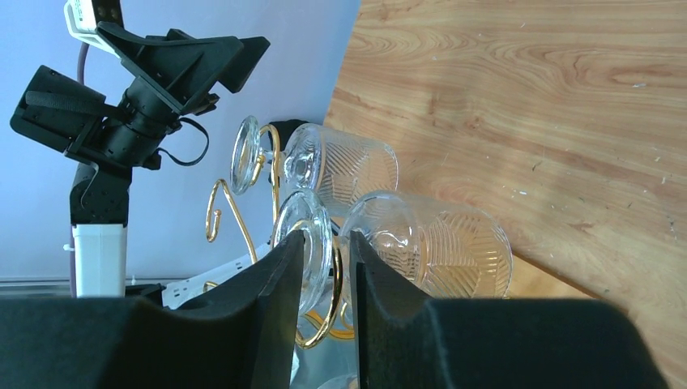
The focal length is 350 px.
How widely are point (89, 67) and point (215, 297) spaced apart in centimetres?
74.2

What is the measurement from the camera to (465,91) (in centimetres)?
51.0

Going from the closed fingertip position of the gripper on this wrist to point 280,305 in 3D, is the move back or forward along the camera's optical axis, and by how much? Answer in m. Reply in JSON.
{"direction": "back", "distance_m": 0.056}

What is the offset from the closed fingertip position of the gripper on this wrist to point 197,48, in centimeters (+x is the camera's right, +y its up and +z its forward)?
(-12.5, 15.1, 16.7)

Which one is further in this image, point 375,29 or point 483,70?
point 375,29

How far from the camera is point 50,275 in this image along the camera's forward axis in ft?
2.38

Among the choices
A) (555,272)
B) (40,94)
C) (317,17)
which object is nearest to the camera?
(40,94)

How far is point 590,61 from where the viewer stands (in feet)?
1.24

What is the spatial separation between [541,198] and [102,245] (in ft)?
1.75

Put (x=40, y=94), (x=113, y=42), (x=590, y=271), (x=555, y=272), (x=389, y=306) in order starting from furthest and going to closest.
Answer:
(x=555, y=272) → (x=590, y=271) → (x=40, y=94) → (x=113, y=42) → (x=389, y=306)

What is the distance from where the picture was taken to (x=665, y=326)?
0.999ft

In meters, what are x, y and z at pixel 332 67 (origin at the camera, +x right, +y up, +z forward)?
(-0.019, 0.305, 0.852)

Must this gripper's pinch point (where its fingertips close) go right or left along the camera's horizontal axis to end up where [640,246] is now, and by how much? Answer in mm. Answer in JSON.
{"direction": "right", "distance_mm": 288}

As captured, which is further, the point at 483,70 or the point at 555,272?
the point at 483,70

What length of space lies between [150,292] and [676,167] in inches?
26.94

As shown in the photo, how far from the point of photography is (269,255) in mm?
112

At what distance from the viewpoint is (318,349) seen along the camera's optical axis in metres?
0.73

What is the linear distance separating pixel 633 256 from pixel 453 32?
391mm

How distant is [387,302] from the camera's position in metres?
0.07

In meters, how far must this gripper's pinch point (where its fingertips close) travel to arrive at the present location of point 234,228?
0.80

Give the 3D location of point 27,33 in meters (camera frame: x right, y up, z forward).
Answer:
(-0.517, 0.262, 0.571)

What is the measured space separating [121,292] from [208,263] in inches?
16.96

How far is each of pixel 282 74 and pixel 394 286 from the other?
789mm

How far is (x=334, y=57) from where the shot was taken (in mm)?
845

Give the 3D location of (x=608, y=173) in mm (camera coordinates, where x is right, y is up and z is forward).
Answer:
(274, 19, 352)

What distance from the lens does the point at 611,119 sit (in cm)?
35.6

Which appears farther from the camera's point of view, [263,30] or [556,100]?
[263,30]
